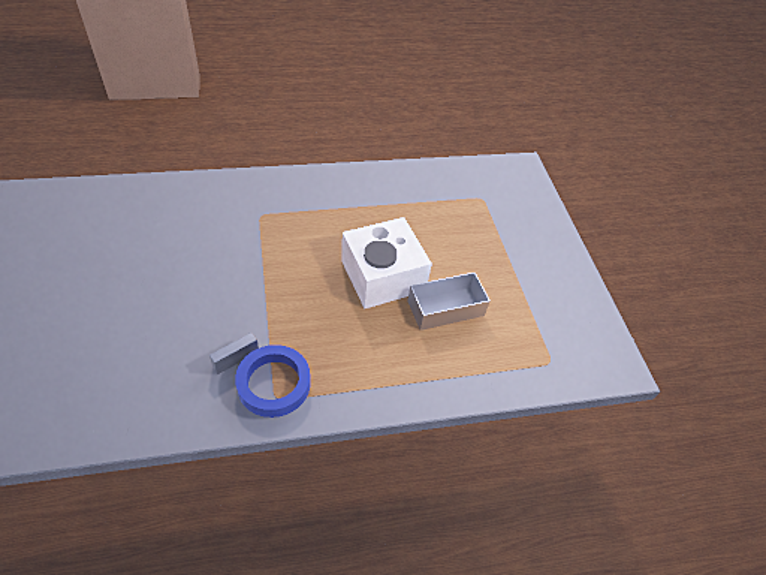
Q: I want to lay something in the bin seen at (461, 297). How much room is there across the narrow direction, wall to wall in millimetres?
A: 59
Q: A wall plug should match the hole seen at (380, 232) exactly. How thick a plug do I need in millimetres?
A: 29
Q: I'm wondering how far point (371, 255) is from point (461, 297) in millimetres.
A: 178
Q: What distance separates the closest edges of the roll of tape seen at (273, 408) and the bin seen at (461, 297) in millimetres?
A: 194
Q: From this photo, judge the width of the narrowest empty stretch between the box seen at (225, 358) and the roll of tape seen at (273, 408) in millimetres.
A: 8
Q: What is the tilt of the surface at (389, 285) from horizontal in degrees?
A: 90
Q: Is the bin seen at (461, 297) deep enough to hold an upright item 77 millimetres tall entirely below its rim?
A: No
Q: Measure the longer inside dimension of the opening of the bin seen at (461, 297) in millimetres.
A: 113
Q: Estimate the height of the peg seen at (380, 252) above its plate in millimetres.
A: 9
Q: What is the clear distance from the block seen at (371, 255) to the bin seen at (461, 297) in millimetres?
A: 8
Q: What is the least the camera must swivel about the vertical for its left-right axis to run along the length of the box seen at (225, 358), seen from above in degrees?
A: 37
